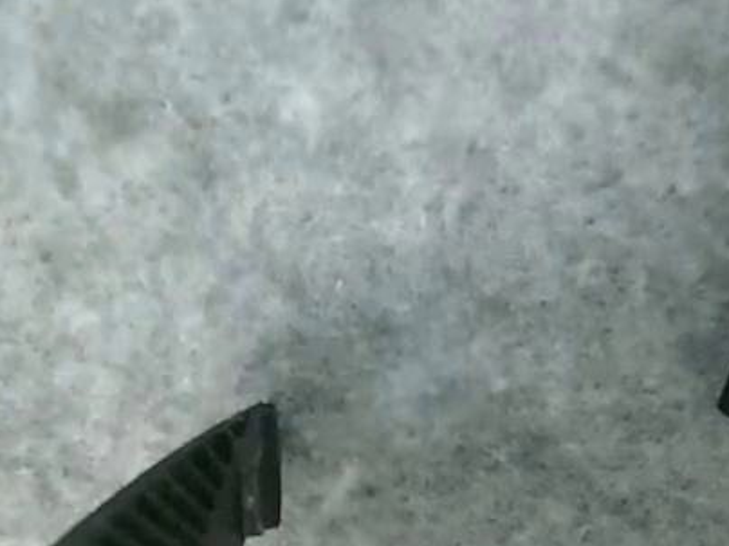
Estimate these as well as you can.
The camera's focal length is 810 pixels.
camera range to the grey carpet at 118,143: 11.3 centimetres.
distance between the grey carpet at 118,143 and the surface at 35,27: 1.8 centimetres.
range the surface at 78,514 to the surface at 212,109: 6.5 centimetres.
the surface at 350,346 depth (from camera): 12.1 centimetres.
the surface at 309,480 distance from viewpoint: 12.4 centimetres.
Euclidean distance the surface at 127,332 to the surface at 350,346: 3.3 centimetres.
